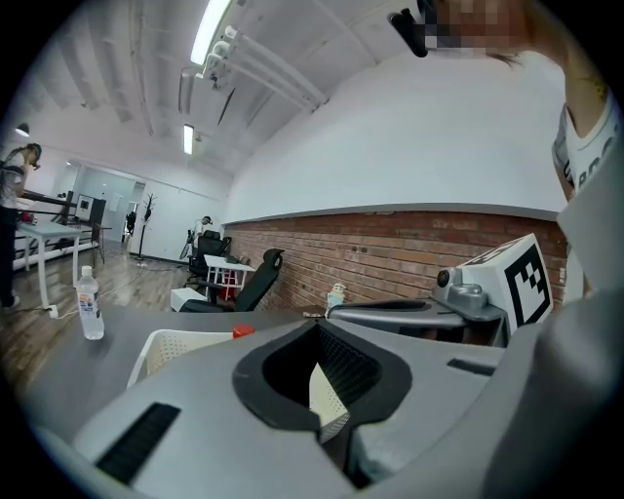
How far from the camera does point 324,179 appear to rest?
104.8 centimetres

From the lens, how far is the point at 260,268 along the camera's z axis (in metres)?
1.370

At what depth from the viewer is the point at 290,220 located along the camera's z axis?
1495 mm

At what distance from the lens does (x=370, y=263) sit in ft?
2.689

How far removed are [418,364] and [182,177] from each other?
17.254ft

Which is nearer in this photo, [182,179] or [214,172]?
[182,179]

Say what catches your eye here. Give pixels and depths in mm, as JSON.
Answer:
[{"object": "office chair", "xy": [255, 283], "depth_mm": 1202}]

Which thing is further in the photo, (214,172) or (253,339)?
(214,172)

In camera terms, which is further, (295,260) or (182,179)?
(182,179)

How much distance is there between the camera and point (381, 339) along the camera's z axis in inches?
2.73

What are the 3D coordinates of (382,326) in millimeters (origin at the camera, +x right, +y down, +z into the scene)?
(51, 58, 95)

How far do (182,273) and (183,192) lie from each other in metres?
2.297

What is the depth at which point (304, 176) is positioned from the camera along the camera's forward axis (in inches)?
48.65

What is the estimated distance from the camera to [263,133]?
2.335 meters

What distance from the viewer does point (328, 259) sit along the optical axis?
41.42 inches

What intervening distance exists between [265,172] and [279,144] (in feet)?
1.525

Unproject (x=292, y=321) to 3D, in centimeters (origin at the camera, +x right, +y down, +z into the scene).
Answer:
(-11.1, 38.2, 71.4)

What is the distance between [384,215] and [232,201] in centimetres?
368.7
